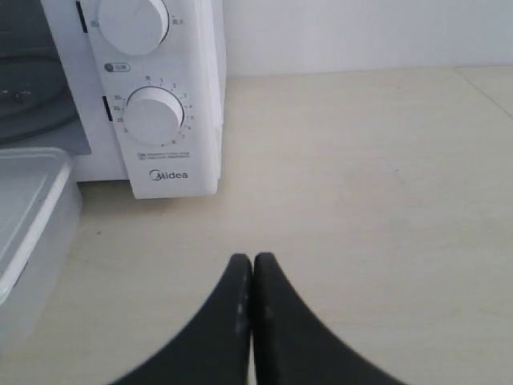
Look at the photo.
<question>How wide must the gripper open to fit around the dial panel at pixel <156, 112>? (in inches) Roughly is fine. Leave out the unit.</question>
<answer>2</answer>
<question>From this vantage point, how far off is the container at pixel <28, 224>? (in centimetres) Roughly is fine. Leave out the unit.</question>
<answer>29</answer>
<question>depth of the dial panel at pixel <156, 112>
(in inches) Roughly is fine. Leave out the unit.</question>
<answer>12</answer>
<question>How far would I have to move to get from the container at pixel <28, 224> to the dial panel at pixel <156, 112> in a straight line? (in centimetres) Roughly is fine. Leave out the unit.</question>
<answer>13</answer>
